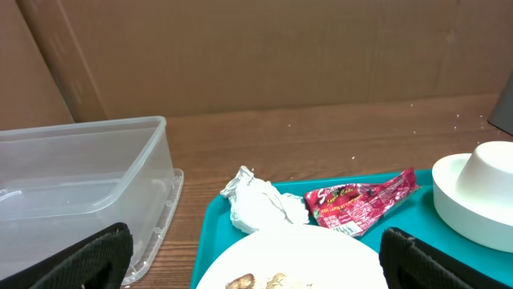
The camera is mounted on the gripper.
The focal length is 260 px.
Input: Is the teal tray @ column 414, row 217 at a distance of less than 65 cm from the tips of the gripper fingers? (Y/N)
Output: Y
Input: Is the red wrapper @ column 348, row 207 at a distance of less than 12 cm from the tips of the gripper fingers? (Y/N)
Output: N
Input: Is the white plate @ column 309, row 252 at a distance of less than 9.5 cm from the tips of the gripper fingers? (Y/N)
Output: N
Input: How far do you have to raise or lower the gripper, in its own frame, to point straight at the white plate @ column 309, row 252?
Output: 13.5 cm down
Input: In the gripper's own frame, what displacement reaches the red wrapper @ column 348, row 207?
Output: 10.6 cm right, 12.6 cm down, 17.0 cm forward
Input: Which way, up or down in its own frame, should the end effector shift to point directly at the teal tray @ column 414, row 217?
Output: down
